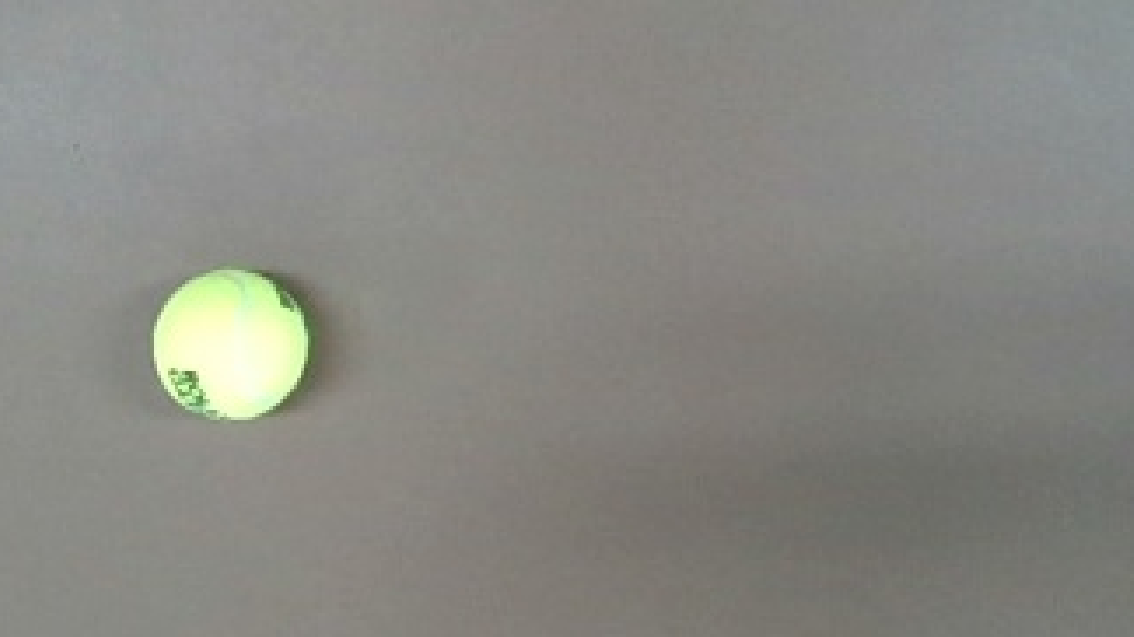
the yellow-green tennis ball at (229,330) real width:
7 cm.
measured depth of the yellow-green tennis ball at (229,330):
59 cm.
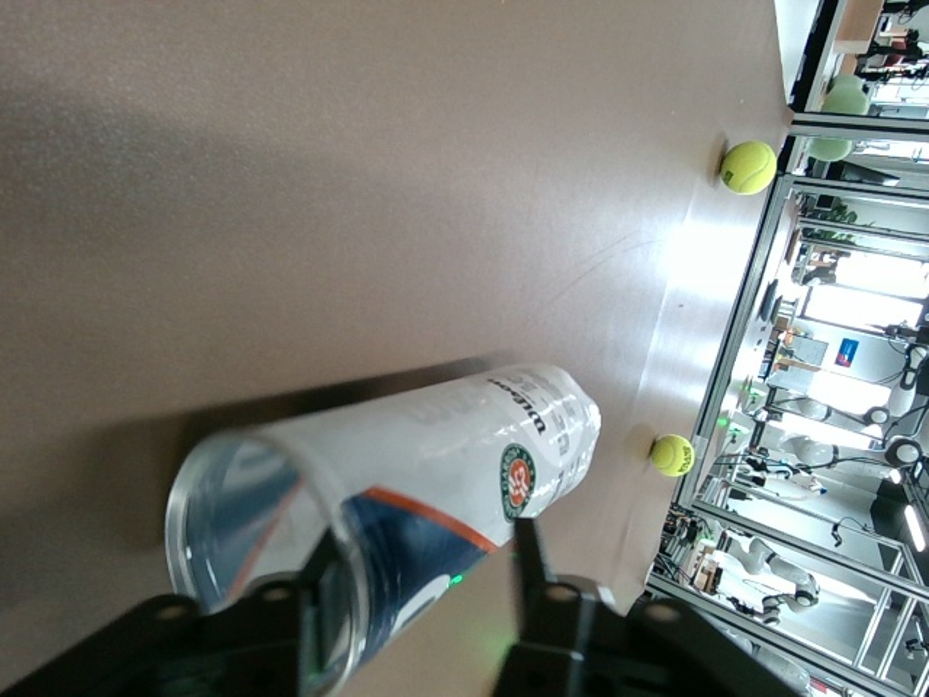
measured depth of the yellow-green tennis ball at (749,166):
74 cm.
